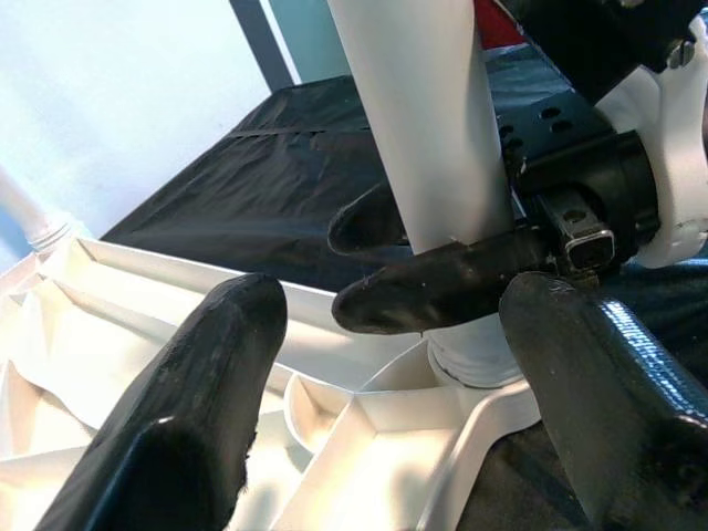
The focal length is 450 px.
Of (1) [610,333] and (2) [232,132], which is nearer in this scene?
(1) [610,333]

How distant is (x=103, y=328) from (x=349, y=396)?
0.233m

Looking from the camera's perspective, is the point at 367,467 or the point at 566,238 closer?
the point at 566,238

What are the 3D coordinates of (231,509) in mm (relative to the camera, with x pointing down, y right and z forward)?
(37, -20, 69)

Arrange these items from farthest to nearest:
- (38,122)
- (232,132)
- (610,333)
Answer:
(232,132)
(38,122)
(610,333)

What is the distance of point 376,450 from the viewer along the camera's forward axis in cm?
19.2

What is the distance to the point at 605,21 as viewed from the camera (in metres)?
0.100

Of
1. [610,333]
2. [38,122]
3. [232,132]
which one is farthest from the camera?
[232,132]

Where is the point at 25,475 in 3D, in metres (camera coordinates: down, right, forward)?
(0.113, -0.180, 0.243)

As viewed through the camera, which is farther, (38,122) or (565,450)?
(38,122)

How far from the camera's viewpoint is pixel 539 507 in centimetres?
16.7

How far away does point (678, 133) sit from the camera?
11.9 cm

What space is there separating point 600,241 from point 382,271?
0.205 ft

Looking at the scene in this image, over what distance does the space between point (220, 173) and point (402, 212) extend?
47.1cm

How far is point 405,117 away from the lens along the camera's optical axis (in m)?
0.133

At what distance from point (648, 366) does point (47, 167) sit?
1.859 feet

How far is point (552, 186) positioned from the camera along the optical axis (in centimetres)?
13.4

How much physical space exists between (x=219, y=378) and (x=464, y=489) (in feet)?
0.449

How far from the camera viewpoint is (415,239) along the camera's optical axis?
0.160 meters

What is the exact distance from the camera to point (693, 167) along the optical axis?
0.399 ft

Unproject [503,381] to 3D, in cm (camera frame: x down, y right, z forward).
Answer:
(4.5, 5.6, 17.6)

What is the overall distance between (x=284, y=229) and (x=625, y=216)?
0.301m

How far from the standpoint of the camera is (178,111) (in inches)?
23.88
